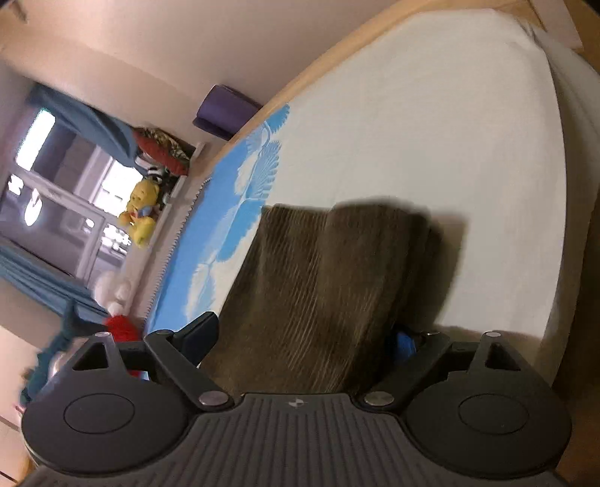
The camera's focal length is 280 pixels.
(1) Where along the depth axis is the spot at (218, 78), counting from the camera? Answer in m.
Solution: 1.093
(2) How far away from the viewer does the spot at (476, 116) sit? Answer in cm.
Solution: 12.9
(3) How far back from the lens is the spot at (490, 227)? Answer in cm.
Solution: 10.7
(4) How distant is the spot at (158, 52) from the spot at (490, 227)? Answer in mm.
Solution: 1521
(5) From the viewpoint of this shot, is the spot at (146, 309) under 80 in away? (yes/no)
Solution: Yes
